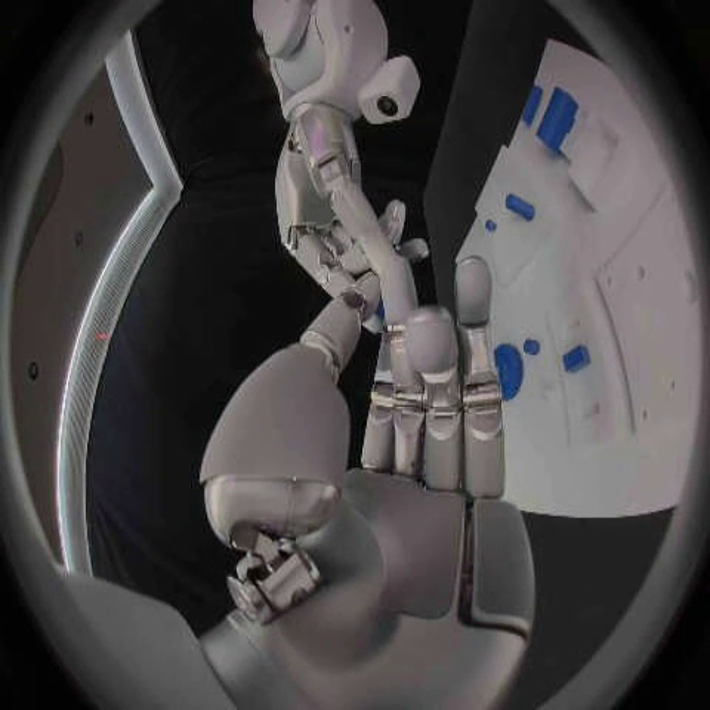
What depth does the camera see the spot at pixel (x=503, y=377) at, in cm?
20.2
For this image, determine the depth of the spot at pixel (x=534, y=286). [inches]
6.7
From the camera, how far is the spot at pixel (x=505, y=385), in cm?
20.0
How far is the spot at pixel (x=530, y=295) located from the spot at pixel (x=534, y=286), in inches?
0.4
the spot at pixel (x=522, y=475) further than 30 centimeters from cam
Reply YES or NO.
NO.
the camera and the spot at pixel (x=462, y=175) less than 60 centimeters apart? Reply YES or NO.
YES.
